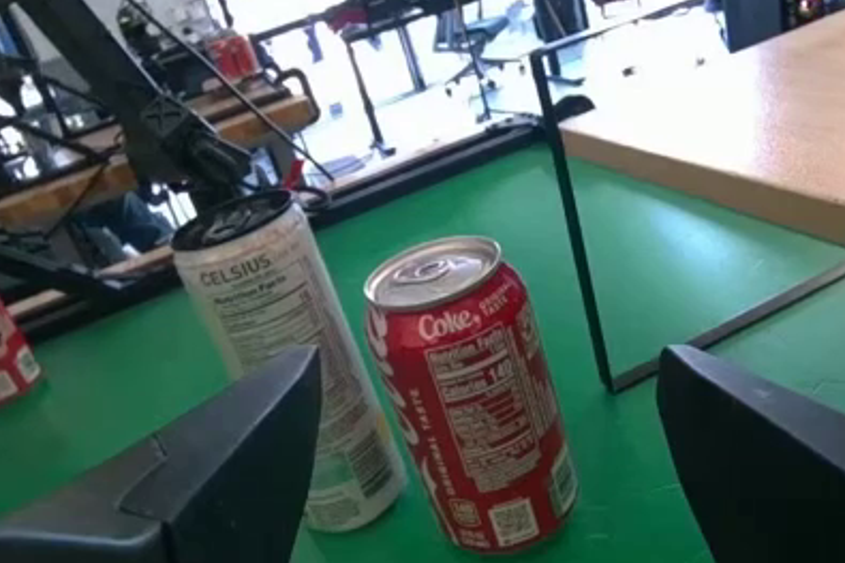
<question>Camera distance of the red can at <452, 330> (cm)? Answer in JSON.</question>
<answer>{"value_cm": 25.3}</answer>
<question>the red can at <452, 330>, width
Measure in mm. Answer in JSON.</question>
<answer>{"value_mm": 63}</answer>
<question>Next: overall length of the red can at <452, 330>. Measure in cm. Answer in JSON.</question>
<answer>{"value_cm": 13.3}</answer>
